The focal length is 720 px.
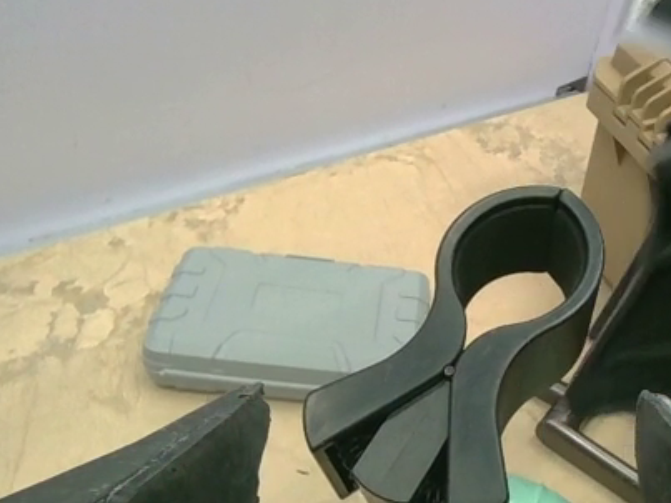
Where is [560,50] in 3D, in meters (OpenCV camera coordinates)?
(0.299, -0.270, 0.929)

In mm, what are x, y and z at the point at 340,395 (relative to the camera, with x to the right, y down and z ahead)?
(2, 34, 170)

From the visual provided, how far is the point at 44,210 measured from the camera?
2.268ft

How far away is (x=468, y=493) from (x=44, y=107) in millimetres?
584

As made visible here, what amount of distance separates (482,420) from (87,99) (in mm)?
576

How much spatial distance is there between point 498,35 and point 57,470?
2.152 ft

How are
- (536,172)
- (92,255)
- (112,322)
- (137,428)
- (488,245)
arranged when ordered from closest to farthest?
(488,245) → (137,428) → (112,322) → (92,255) → (536,172)

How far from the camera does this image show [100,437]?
51.8 centimetres

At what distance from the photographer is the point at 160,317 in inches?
21.33

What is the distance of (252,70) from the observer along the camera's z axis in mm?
719

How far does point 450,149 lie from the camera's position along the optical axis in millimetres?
827

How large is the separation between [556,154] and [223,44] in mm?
392

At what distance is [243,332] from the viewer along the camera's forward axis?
531 millimetres

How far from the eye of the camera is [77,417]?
0.531 m

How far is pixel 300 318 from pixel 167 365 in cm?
9.6

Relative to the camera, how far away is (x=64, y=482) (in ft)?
0.331

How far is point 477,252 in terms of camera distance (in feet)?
0.629

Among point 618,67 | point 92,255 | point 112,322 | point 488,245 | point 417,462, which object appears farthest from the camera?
point 92,255

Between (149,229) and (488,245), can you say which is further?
(149,229)

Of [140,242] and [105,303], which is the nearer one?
[105,303]

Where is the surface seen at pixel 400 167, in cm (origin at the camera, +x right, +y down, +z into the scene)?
(7.3, -9.2, 79.2)

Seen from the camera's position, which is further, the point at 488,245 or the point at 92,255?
the point at 92,255

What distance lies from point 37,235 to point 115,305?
122mm
